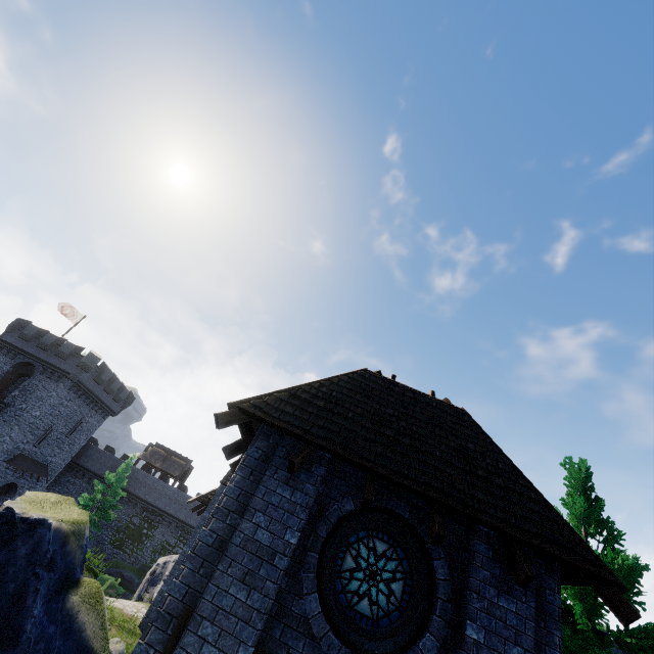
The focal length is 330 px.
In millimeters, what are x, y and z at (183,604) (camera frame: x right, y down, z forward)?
(-2159, 4173, 4918)

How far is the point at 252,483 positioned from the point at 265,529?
0.82 m

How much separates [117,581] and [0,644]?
35425mm

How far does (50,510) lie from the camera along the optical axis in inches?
243

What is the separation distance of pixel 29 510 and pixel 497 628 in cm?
776

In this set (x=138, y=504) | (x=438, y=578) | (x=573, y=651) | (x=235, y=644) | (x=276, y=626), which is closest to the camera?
(x=235, y=644)

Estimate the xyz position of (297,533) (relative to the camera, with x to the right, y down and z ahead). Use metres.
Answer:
(-0.48, 3.44, 5.44)

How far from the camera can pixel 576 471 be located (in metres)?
9.60

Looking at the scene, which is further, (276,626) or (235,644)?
(276,626)

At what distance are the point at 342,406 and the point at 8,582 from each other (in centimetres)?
601

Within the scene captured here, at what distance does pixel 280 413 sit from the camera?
6539mm

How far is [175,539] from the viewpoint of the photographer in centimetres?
3850

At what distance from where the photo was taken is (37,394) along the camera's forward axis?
1293 inches

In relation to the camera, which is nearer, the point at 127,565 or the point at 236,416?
the point at 236,416

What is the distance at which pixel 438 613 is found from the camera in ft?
17.1

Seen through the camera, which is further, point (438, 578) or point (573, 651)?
point (573, 651)

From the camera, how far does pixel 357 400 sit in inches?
310

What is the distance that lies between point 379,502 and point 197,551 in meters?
3.20

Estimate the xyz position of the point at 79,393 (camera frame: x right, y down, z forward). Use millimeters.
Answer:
(-27210, 7350, 35906)

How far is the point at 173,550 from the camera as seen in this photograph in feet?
124

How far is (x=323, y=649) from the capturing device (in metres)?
4.83

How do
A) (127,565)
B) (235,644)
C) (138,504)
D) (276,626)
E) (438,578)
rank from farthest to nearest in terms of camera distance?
(138,504) > (127,565) > (438,578) > (276,626) > (235,644)

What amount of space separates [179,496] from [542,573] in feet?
147
